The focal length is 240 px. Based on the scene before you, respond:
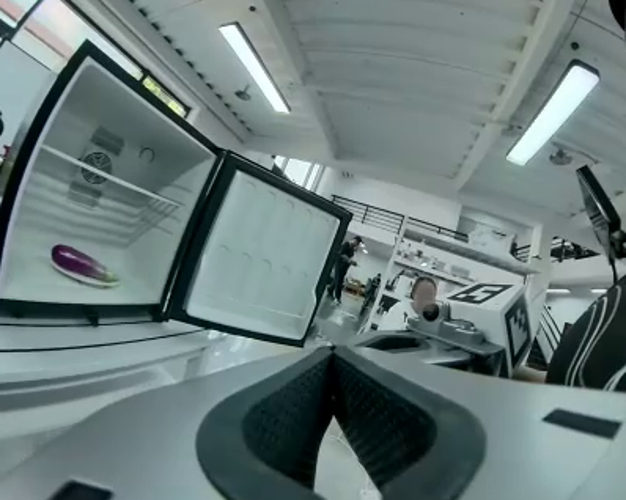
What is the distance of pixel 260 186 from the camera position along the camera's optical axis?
2.071 feet

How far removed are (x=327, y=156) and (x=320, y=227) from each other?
3600 millimetres

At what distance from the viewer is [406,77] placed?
1846mm

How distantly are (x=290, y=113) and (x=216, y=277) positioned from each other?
3.424 m

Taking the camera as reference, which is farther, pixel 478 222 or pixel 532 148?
pixel 478 222

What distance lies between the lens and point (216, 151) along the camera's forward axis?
1.941 ft

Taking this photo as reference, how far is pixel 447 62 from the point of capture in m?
1.476

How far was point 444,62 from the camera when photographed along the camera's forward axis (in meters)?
1.487

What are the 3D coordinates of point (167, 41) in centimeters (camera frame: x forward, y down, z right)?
(223.1, -270.8, -198.8)

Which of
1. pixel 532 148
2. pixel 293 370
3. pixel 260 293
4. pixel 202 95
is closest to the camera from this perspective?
pixel 293 370

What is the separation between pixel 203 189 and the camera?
1.946ft

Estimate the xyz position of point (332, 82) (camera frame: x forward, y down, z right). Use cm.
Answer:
(232.2, -189.7, 20.4)

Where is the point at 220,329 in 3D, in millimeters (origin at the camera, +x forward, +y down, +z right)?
(608, 214, -246)

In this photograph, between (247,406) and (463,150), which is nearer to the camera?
(247,406)

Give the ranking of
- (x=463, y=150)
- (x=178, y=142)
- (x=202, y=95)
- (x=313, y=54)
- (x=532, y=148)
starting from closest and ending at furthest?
(x=178, y=142)
(x=532, y=148)
(x=313, y=54)
(x=463, y=150)
(x=202, y=95)

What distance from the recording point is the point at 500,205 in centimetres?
287.2

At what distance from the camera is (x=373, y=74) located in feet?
6.487

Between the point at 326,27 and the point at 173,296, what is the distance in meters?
2.356

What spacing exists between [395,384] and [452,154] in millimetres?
3464

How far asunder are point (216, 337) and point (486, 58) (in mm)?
2467

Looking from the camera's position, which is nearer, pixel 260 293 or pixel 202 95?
pixel 260 293

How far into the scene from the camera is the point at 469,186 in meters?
3.093

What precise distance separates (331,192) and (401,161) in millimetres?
1332
